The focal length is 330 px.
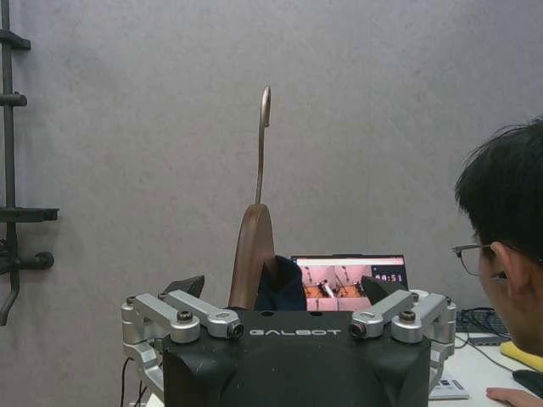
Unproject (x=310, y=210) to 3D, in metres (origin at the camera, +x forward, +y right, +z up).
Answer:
(1.157, 0.147, -0.017)

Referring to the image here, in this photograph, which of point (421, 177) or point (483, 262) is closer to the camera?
point (483, 262)

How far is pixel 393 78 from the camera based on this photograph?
114.2 centimetres

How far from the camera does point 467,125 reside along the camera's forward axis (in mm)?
1160

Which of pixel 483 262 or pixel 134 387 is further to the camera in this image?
pixel 134 387

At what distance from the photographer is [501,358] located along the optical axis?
0.918 m

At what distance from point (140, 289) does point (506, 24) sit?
156.8cm

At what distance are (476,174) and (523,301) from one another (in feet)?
0.421

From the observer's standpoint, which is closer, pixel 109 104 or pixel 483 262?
pixel 483 262

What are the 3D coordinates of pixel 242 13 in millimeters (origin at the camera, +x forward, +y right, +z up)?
(1114, -86, 649)

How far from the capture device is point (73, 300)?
1.146m

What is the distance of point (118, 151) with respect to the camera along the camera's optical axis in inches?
44.33

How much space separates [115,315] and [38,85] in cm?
82.2

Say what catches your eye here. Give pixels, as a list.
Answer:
- wooden hanger (254, 255)

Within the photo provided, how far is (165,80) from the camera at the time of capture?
1.118m

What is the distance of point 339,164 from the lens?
115.2 centimetres

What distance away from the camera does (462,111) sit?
3.793ft

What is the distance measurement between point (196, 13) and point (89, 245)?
2.849 feet
